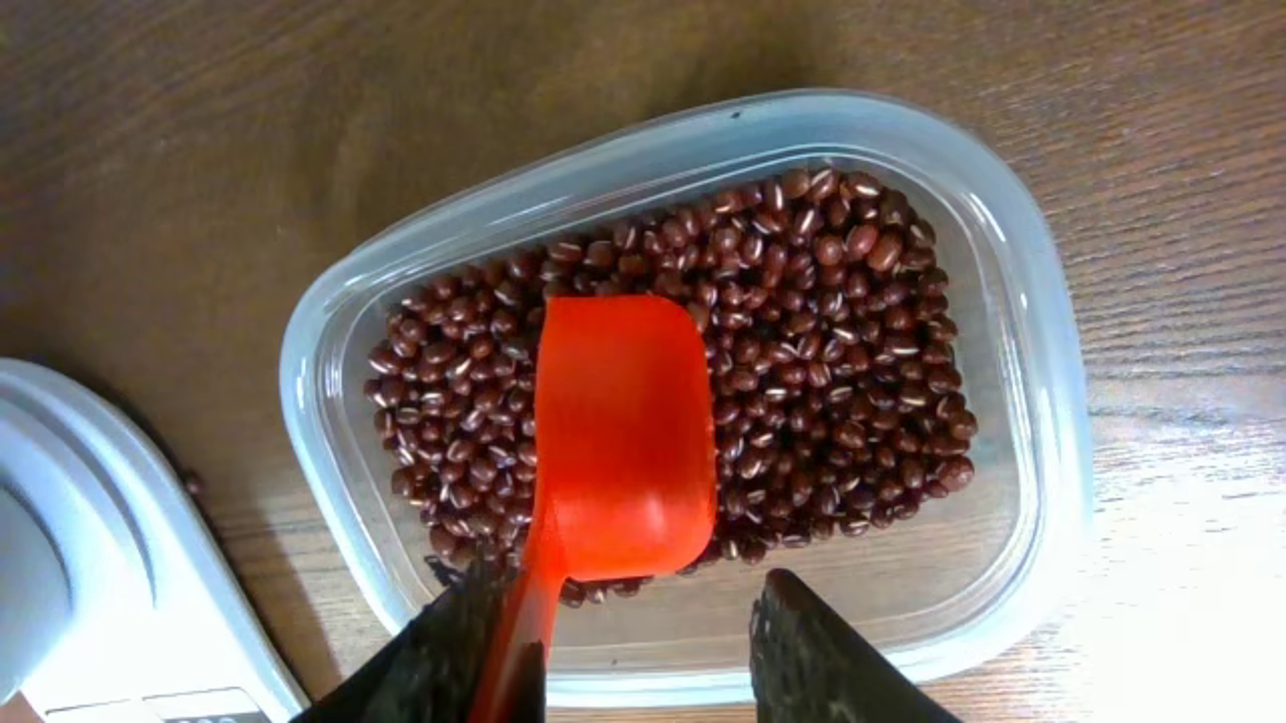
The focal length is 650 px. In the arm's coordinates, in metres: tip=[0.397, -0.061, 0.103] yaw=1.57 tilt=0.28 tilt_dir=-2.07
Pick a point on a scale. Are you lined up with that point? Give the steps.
Scale: pixel (135, 645)
Where the gripper would land: (708, 422)
Offset right in the image ≈ -0.239 m
Offset up in the image ≈ -0.132 m
Image right, in the arm's axes = (cos(yaw), sin(yaw)) = (cos(1.57), sin(1.57)) = (0.001, 1.000)
Image up, in the arm's axes = (-sin(yaw), cos(yaw)) = (-1.000, 0.001)
Move = offset right × image right + offset up × image up = -0.239 × (0.001, 1.000) + (-0.132) × (-1.000, 0.001) = (0.132, -0.239) m
New position = tip + move = (0.397, -0.061) + (0.132, -0.239) = (0.529, -0.300) m
Distance to move = √(0.132² + (-0.239)²) = 0.273 m
Lined up (within 0.02 m)? 0.273 ≥ 0.02, so no
